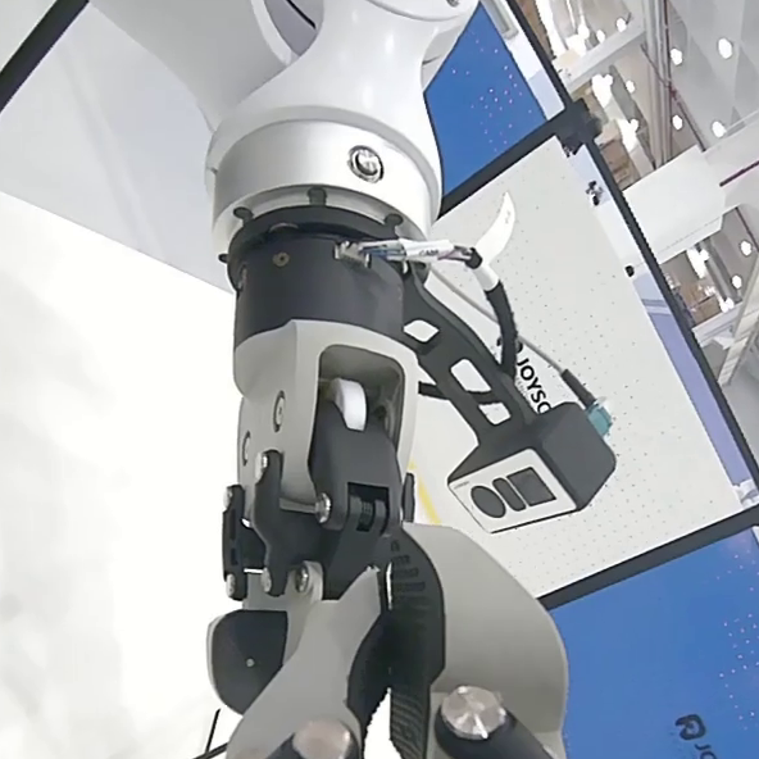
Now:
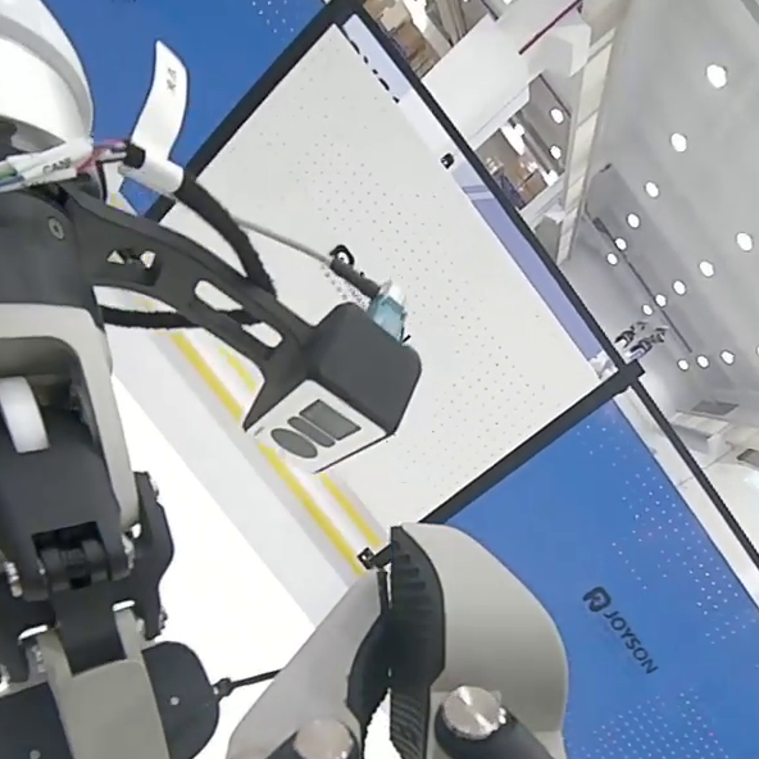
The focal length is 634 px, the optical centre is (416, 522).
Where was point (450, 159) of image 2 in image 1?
[632, 270]
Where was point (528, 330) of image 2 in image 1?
[678, 441]
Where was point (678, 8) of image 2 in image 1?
out of view
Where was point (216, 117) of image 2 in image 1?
hidden
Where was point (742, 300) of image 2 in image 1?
out of view
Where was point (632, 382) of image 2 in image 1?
out of view
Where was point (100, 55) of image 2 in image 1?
hidden
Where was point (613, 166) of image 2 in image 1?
out of view
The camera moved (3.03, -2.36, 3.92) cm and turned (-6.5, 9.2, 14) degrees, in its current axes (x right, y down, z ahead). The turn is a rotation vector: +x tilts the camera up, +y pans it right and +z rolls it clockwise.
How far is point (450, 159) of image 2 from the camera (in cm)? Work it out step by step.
Same point in image 1: (632, 270)
Lens distortion: small
Without the rotation = (632, 270) rotated by (6.5, -9.2, -14) degrees = (457, 159)
Shift in x = 457 - 450 = 7 px, too small to triangulate
Depth ≈ 142.4 cm
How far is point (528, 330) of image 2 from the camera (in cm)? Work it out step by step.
Same point in image 1: (678, 441)
Lens distortion: small
Without the rotation = (678, 441) rotated by (6.5, -9.2, -14) degrees = (536, 325)
Shift in x = 536 - 528 = 8 px, too small to triangulate
Depth ≈ 147.3 cm
